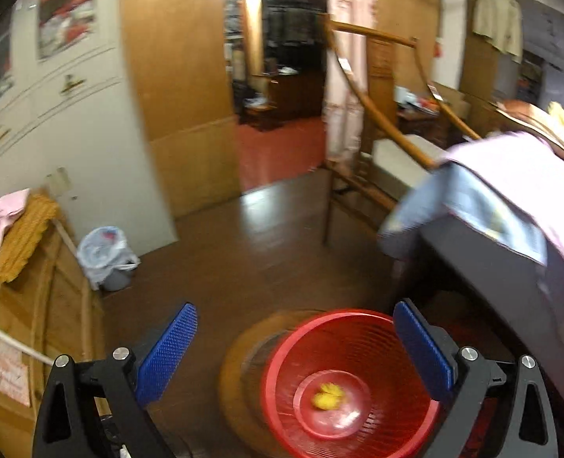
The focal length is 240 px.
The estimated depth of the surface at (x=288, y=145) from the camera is 91 inches.
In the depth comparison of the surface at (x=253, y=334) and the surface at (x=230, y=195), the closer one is the surface at (x=253, y=334).
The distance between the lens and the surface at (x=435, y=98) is 31 inches.
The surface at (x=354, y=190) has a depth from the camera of 31 inches.
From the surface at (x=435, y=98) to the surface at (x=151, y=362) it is 47 inches.
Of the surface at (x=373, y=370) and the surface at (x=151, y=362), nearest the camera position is the surface at (x=151, y=362).
